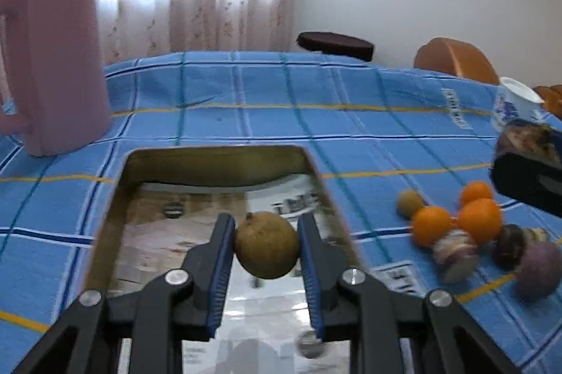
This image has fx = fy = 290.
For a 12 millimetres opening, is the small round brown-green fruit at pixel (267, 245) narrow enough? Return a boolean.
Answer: False
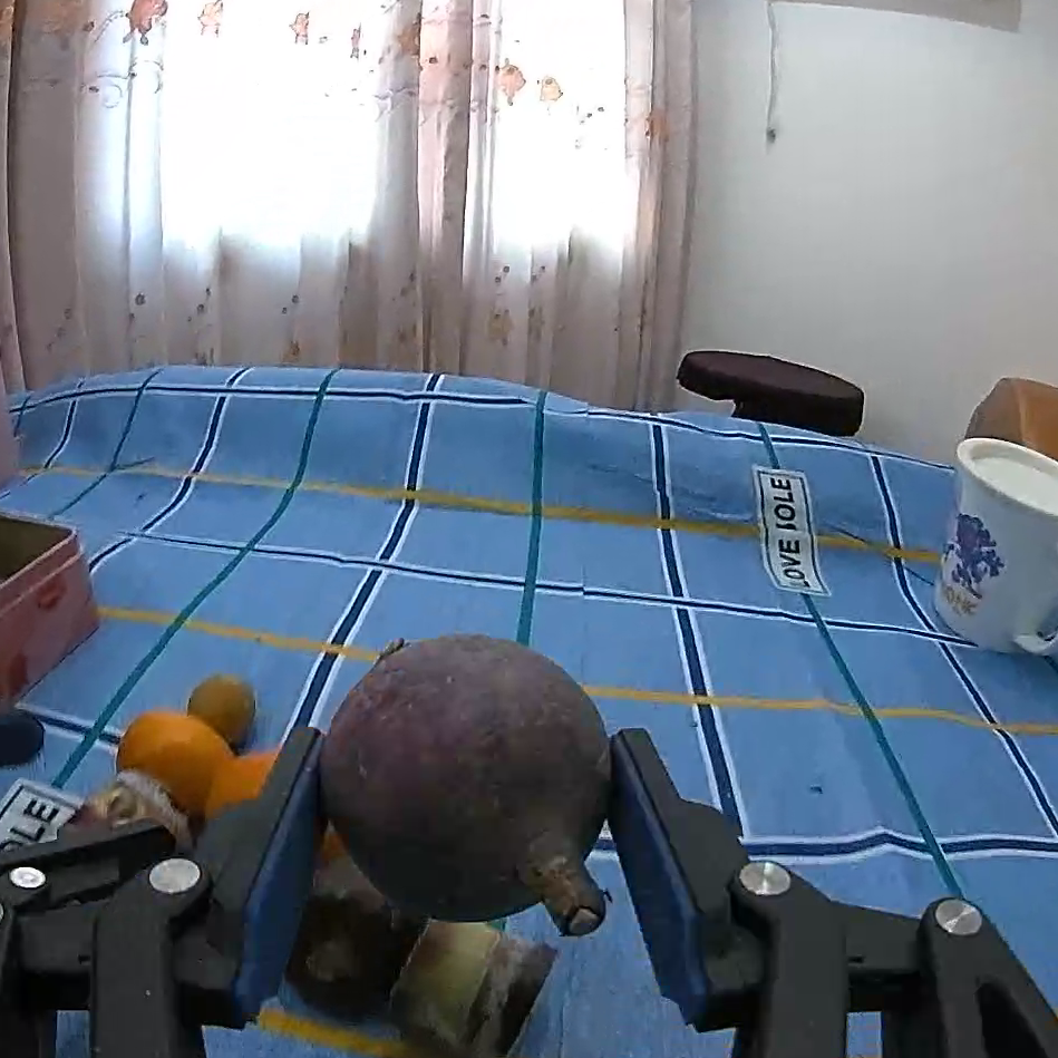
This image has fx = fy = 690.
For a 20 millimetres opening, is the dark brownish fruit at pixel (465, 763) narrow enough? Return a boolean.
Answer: False
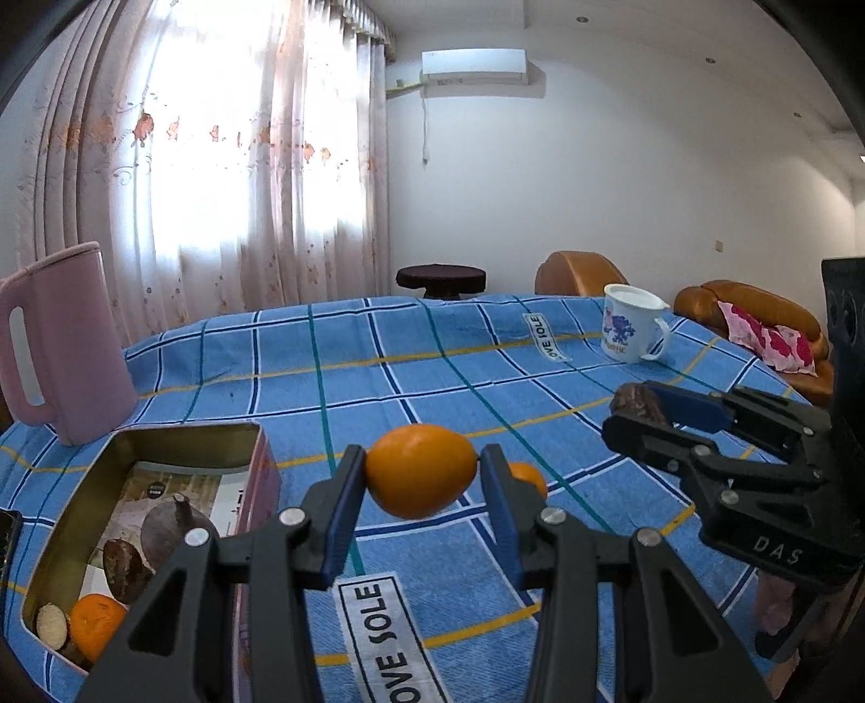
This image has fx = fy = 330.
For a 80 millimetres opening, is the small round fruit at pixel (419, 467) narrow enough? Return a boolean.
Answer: True
